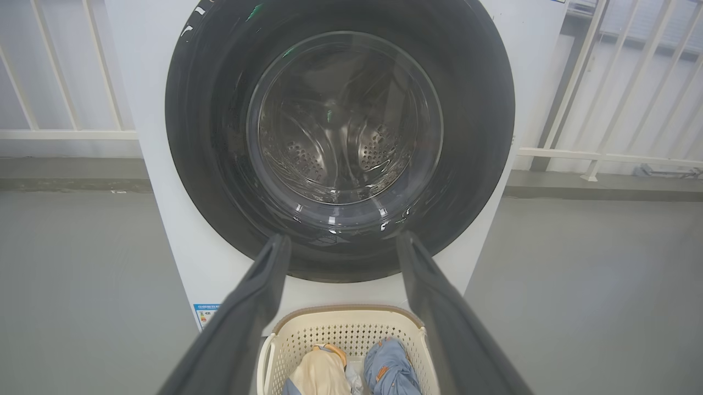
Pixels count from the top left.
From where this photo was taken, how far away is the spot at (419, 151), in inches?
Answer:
17.5 inches
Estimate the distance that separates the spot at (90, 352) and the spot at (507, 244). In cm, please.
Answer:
122.0 centimetres
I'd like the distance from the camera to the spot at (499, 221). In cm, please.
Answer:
111.8 centimetres
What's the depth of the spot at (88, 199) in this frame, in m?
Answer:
1.088 metres
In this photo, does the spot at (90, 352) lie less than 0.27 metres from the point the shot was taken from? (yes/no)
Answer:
no
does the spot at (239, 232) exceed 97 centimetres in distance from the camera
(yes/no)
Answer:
no
